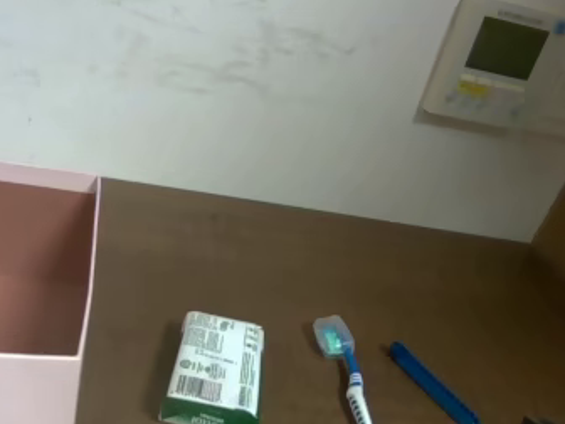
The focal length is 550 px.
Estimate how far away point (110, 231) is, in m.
0.510
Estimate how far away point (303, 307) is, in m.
0.469
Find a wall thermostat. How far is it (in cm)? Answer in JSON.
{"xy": [506, 84], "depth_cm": 60.6}
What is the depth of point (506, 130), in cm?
63.9
